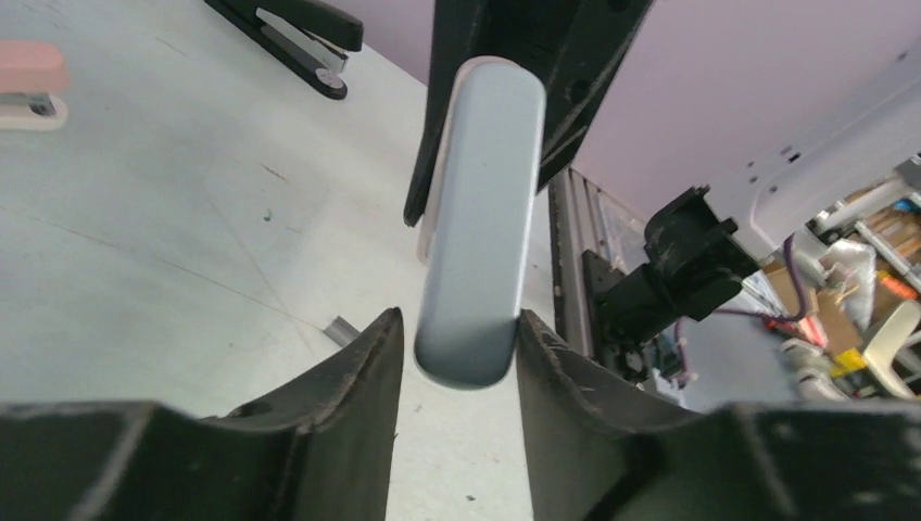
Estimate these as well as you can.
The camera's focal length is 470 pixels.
1. Hey, is the stapler @ (33, 73) within 14 centimetres of your fingertips right now? Yes or no?
no
